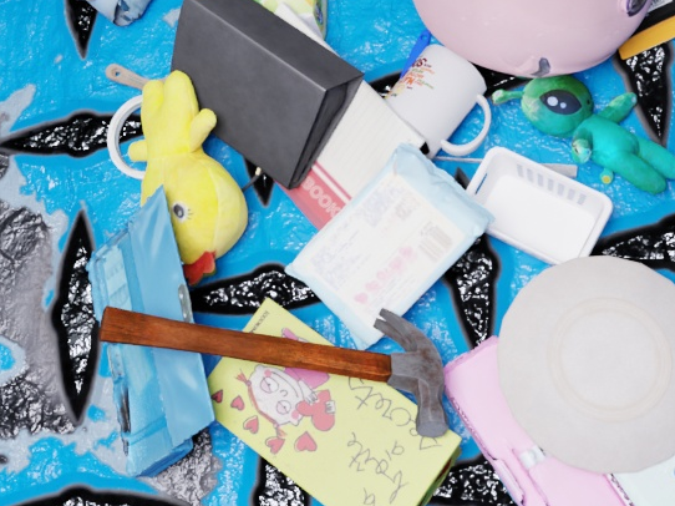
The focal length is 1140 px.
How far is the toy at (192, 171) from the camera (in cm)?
113.4
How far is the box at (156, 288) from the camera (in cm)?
107.0
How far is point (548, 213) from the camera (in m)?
1.067
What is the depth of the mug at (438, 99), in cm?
113.3
